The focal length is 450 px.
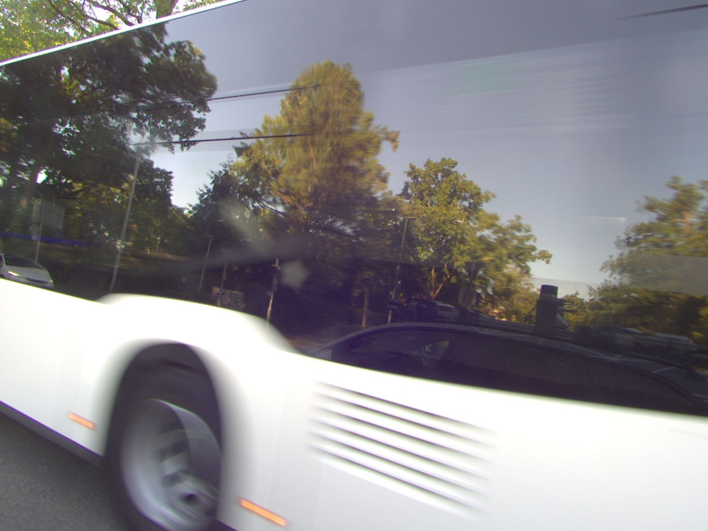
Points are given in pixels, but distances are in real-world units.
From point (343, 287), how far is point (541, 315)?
72 cm

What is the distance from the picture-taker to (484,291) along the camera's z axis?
1632 millimetres

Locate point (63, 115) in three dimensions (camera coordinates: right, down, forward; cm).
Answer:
(-204, -101, 316)

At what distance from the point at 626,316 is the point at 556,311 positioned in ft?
0.60

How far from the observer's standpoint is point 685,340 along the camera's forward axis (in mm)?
1235

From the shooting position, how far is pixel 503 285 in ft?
4.76

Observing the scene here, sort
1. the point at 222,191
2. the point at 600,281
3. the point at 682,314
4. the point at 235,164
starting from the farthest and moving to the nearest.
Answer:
the point at 222,191, the point at 235,164, the point at 600,281, the point at 682,314

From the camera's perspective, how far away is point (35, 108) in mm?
3274

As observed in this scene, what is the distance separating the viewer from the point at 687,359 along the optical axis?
1.21 meters

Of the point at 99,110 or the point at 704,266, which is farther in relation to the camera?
the point at 99,110

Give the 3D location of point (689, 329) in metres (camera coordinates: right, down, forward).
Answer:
(0.92, 0.17, 1.24)

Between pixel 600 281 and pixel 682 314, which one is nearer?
pixel 682 314

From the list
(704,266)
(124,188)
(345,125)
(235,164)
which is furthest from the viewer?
(124,188)

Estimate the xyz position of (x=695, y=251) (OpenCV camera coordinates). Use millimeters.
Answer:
(992, -37, 1331)

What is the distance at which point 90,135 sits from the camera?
4.27 m

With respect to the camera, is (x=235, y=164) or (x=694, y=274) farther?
(x=235, y=164)

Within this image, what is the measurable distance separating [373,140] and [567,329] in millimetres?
1003

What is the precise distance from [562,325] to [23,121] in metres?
3.94

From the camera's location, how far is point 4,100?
3.57 m

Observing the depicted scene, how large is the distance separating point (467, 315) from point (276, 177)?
1.05m

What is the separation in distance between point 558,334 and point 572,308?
0.09 meters

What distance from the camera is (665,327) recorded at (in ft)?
4.07

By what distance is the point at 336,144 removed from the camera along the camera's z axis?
1855 mm
